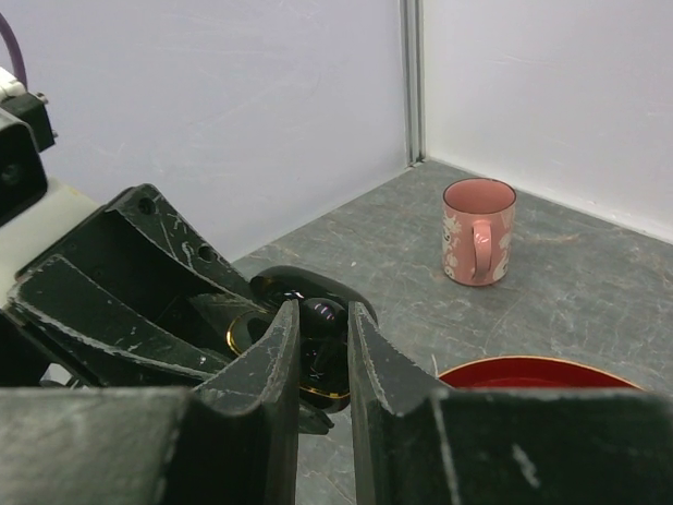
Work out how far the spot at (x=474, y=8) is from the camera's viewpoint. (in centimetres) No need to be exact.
69 centimetres
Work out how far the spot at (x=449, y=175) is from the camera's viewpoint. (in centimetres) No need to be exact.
82 centimetres
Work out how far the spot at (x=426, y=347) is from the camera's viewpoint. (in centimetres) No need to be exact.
50 centimetres
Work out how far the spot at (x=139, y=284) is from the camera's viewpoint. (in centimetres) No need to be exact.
19 centimetres
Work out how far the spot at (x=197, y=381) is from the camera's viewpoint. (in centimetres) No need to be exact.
16 centimetres
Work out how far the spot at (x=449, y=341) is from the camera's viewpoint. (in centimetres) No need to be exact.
50 centimetres
